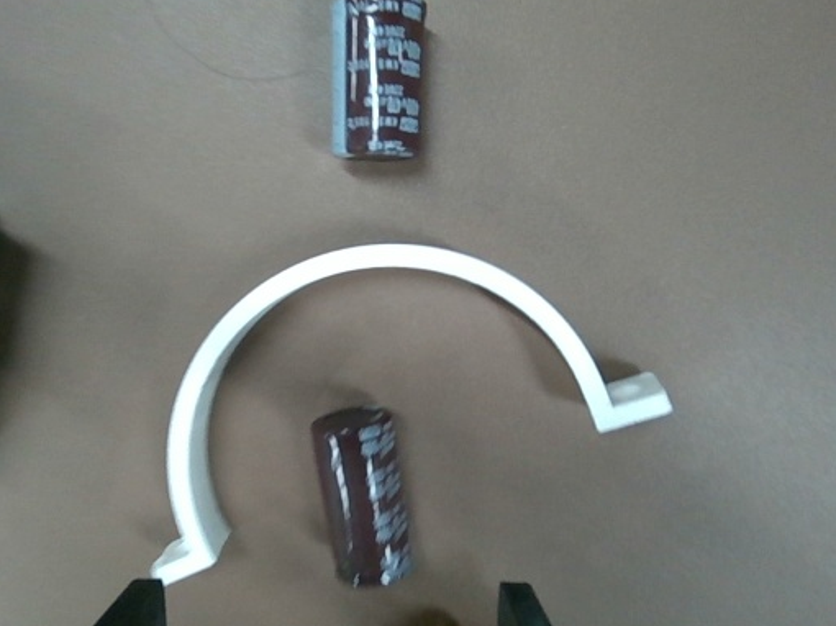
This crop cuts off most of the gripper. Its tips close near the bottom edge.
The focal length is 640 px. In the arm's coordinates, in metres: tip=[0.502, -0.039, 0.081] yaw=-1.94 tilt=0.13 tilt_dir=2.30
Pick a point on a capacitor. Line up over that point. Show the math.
Capacitor: pixel (366, 494)
Going straight down, the gripper lands at: (352, 519)
Gap right in the picture ≈ 0.005 m
Gap up in the picture ≈ 0.010 m
Picture right, in the arm's axes = (cos(yaw), sin(yaw)) = (cos(-1.94), sin(-1.94)) = (-0.361, -0.933)
Picture up, in the arm's axes = (-sin(yaw), cos(yaw)) = (0.933, -0.361)
Move = gap right × picture right + gap up × picture up = 0.005 × (-0.361, -0.933) + 0.010 × (0.933, -0.361) = (0.008, -0.008) m
New position = tip + move = (0.502, -0.039) + (0.008, -0.008) = (0.510, -0.047) m
Distance to move = √(0.008² + (-0.008)²) = 0.011 m
Lined up to begin with (within 0.02 m)? 0.011 < 0.02, so yes
